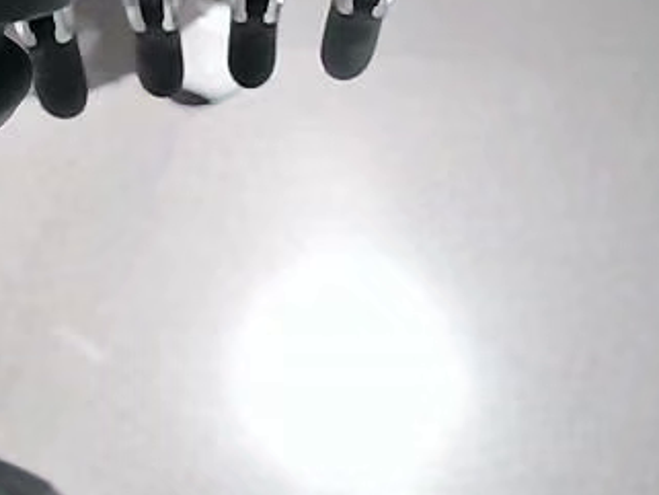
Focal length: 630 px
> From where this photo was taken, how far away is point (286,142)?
65.3 centimeters
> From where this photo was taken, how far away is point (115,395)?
54.9 centimeters
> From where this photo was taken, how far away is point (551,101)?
75.0 centimeters
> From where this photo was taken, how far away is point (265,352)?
59.2 centimeters
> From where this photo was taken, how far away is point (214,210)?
61.3 centimeters
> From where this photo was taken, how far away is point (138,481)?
53.5 centimeters
